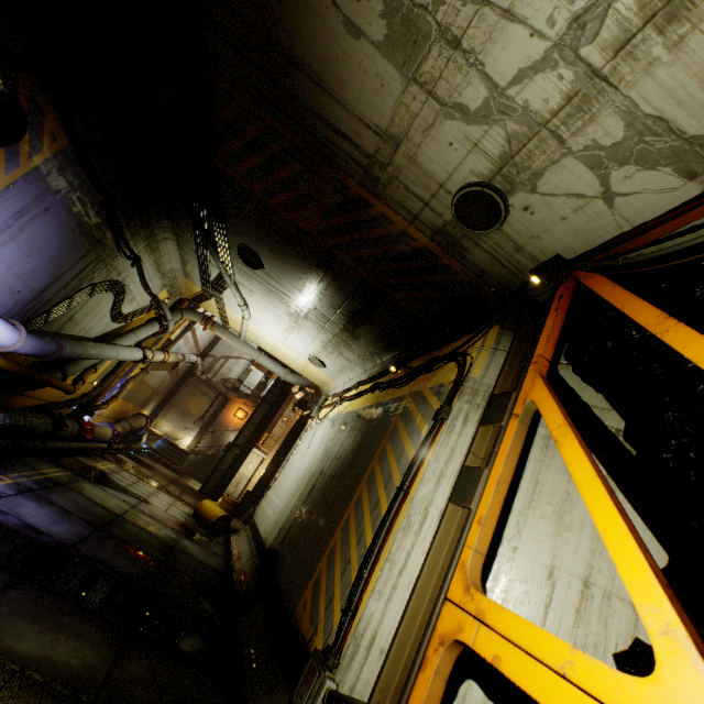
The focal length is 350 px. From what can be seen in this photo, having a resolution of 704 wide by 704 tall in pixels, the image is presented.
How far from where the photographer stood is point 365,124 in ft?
16.6

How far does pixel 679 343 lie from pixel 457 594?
9.65 feet

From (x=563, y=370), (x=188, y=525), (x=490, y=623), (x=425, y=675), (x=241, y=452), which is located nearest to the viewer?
(x=490, y=623)

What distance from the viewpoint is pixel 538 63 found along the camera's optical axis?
359cm

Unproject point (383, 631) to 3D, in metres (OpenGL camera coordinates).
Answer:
(0.37, -3.28, -4.12)

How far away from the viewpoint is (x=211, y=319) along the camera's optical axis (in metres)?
16.5

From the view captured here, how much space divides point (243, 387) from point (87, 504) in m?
19.7

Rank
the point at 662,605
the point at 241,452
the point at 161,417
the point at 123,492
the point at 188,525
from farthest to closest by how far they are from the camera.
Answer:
the point at 161,417 > the point at 241,452 > the point at 188,525 > the point at 123,492 > the point at 662,605

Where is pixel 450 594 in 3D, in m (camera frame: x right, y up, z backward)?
(0.94, -2.33, -3.38)

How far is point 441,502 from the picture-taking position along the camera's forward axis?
4727 mm

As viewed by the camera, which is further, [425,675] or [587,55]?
[587,55]

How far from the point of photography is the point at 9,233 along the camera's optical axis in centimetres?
668

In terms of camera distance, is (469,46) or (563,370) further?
(563,370)

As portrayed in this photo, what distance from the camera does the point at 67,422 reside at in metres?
11.3

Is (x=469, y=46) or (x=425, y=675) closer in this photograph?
(x=425, y=675)

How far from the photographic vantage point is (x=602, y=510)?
2635mm

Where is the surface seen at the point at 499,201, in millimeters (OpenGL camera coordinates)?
(2054, 2084, -4887)

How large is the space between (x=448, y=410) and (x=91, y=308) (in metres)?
10.9

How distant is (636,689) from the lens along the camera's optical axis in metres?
1.91

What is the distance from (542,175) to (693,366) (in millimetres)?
2782

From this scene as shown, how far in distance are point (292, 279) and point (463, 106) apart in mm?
6478

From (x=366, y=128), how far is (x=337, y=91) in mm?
598

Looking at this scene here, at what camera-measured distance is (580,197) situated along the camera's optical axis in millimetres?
4410
